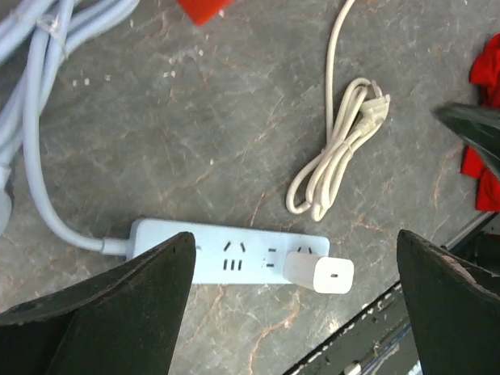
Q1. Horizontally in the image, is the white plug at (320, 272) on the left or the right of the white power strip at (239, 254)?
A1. right

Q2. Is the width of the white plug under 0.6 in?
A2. no

